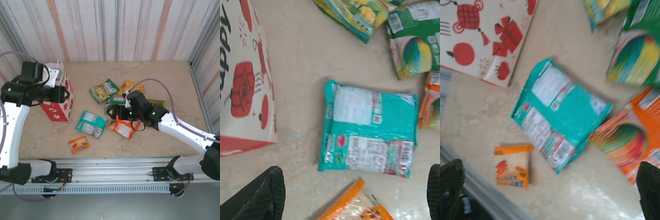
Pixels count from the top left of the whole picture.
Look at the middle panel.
Query: Tell me the distance from the camera to the teal packet seen at (368, 128). Tell me briefly.
Result: Roughly 39.0 centimeters.
Query: What does the teal packet seen at (368, 128) measure across? Tell me briefly.
Result: It's about 14.4 centimeters across.
